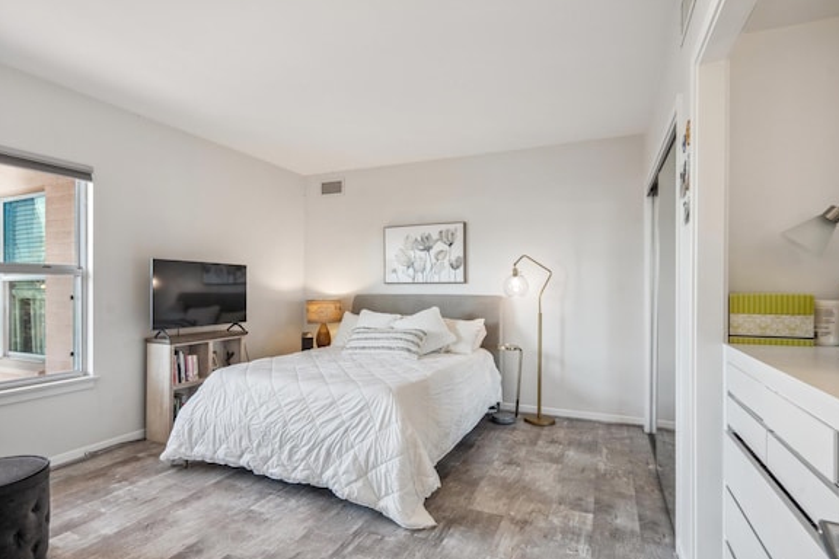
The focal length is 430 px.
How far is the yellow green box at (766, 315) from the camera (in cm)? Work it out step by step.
Edges: (727, 317), (815, 320)
True size: about 29.1 cm
Size in pixels = sqrt((815 - 727)^2 + (320 - 317)^2) = 88 px
Distance = focal length * true size / size in pixels = 430 * 29.1 / 88 = 142.2 cm
